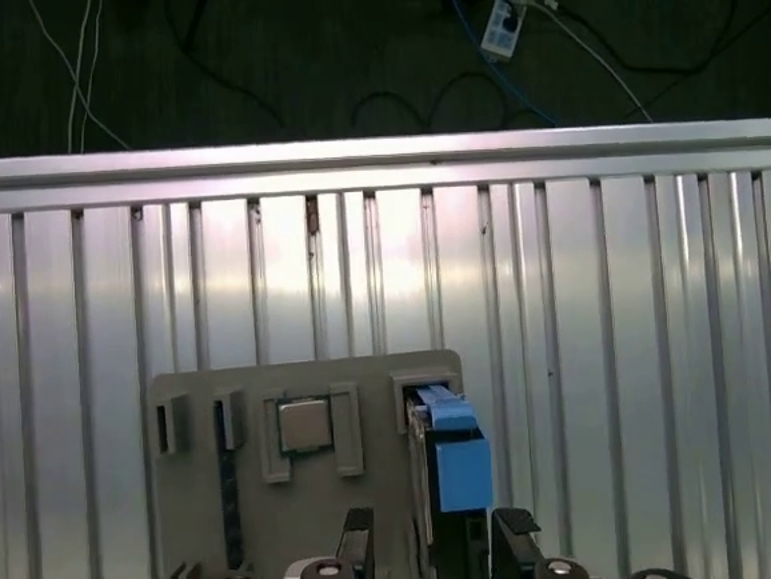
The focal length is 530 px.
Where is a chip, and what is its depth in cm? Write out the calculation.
Position in the image: (303, 427)
Edge pixels: (302, 399), (307, 451)
Apparent span = √((307 - 302)² + (451 - 399)²) = 52 px
True span ≈ 3.4 cm
Depth = focal length × true span / apparent span = 530 × 3.4 / 52 = 34.7 cm
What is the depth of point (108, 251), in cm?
35.9
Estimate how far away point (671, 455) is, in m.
0.370
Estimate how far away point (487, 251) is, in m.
0.375
